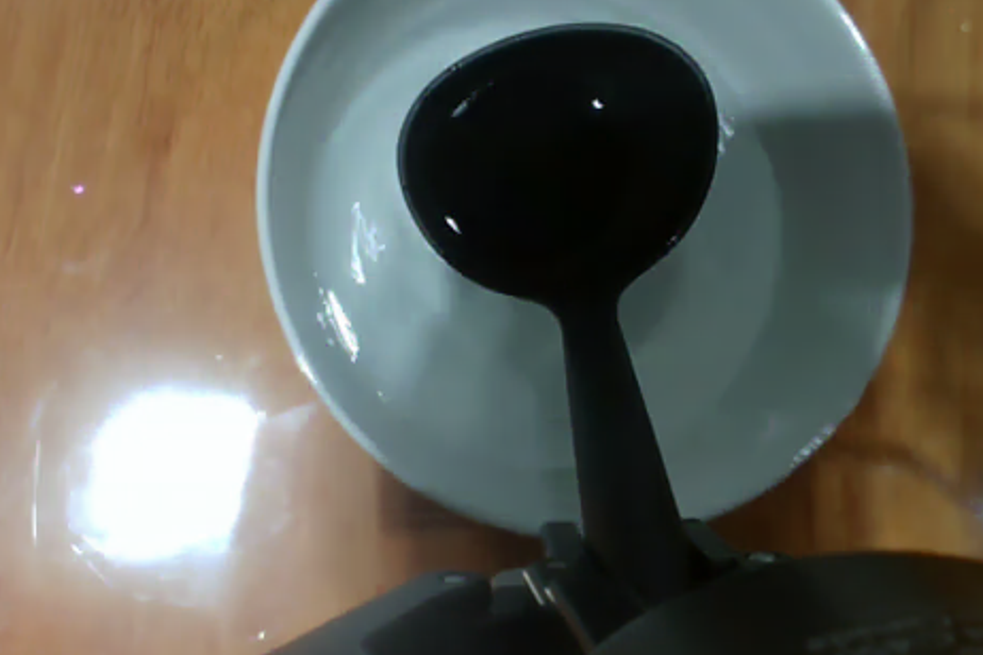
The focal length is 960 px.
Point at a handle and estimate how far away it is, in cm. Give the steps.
Location: (630, 519)
Edge pixels: (577, 465), (657, 441)
Size in pixels = √((657 - 577)² + (465 - 441)²) = 84 px
Real size ≈ 1.5 cm
Depth = focal length × real size / size in pixels = 960 × 1.5 / 84 = 17.1 cm
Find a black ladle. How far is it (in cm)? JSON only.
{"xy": [560, 132], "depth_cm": 23.3}
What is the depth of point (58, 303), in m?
0.311
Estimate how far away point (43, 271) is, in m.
0.311
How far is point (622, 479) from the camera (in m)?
0.165
